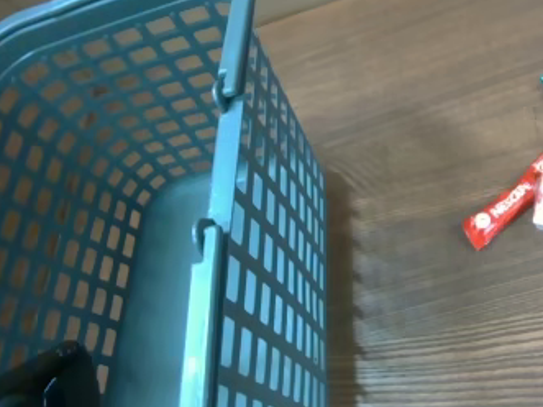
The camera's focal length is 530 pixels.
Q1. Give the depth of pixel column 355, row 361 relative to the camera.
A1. About 50.1 centimeters

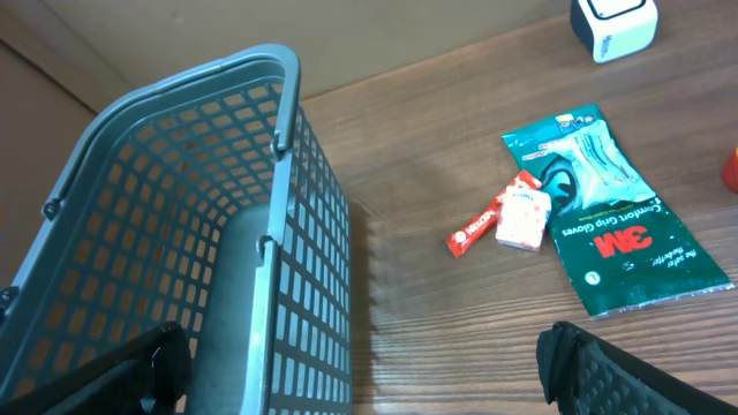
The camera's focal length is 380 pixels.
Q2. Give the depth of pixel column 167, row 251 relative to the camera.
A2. About 54.1 centimeters

